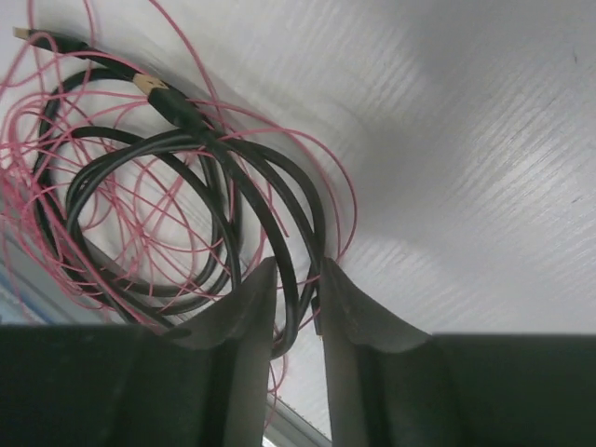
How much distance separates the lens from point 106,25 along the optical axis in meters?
0.17

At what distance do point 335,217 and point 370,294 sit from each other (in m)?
0.04

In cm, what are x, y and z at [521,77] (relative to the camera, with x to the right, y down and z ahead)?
(7.8, -5.3, 12.6)

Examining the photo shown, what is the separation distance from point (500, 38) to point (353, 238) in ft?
0.31

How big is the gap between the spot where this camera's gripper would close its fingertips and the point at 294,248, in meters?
0.04

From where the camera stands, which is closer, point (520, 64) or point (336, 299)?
point (336, 299)

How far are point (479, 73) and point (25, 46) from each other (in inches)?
8.71

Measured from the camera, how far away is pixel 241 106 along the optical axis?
6.46 inches

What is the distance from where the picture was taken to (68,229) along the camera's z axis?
0.672 feet

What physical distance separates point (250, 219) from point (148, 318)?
10.2 cm

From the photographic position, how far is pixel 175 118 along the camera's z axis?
147 mm

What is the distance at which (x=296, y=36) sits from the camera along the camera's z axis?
0.476 ft

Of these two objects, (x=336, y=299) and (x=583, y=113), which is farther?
(x=583, y=113)

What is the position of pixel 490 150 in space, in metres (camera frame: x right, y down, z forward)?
(0.073, -0.030, 0.138)

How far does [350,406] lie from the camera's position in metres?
0.06

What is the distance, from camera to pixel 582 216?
0.14 m

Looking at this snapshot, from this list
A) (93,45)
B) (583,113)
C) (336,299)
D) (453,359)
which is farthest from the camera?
(93,45)

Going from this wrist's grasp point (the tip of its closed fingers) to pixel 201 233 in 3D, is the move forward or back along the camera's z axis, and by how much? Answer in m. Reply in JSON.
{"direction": "forward", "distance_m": 0.050}

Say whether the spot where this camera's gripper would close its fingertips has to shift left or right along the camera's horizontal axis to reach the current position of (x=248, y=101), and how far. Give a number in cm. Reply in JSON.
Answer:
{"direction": "left", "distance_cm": 2.1}

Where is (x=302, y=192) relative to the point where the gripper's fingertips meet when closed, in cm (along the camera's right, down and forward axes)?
(0.3, -3.4, 2.1)

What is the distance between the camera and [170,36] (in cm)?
16.2

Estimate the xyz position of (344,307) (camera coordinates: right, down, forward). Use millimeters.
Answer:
(12, 21, 94)

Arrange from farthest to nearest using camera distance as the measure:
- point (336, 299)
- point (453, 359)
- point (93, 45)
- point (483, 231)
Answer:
point (93, 45)
point (483, 231)
point (336, 299)
point (453, 359)

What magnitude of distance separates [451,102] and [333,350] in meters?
0.10

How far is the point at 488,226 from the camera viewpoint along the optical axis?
149 mm

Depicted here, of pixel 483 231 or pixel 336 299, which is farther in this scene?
pixel 483 231
